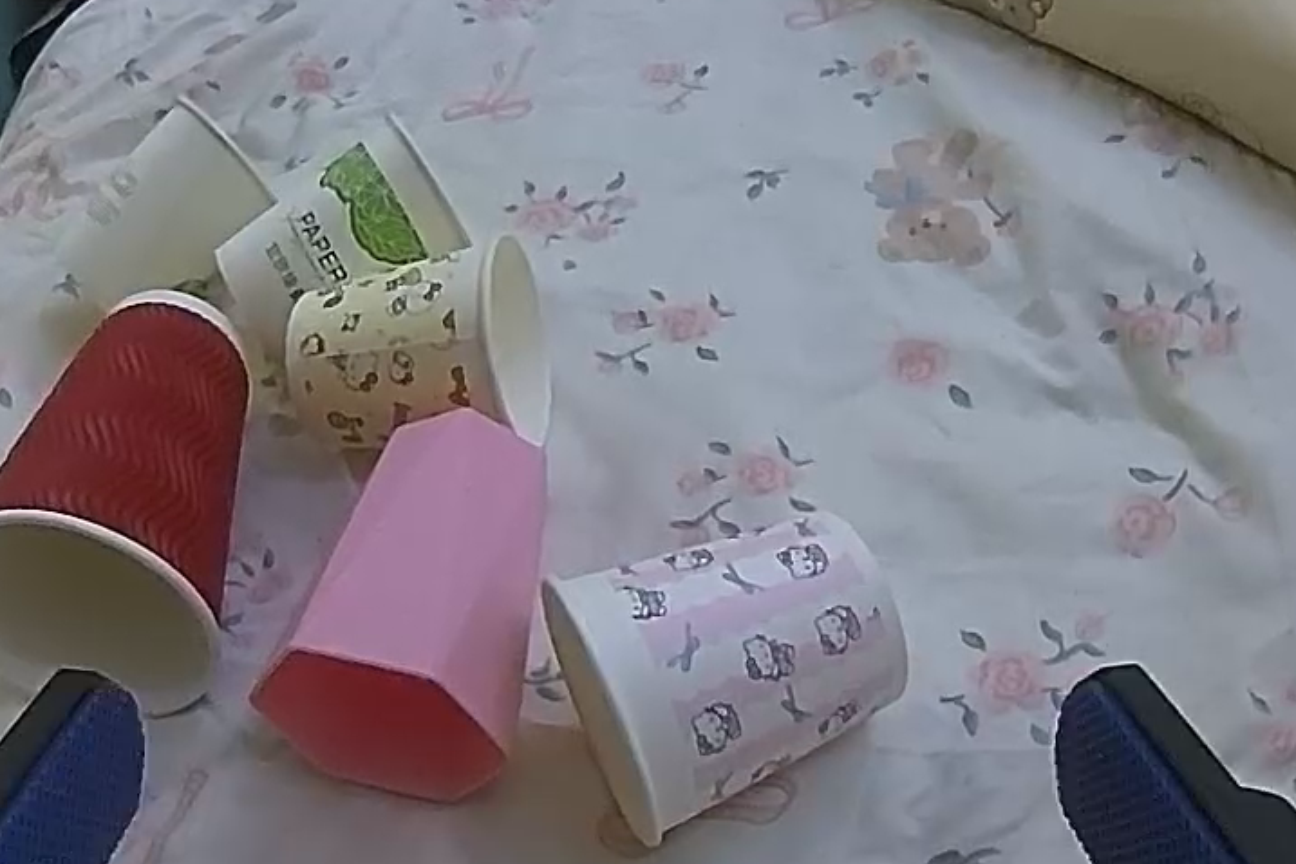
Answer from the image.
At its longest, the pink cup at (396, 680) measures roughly 0.108 m.
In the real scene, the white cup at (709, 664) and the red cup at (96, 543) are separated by 0.158 m, point to point.
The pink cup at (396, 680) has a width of 0.056 m.
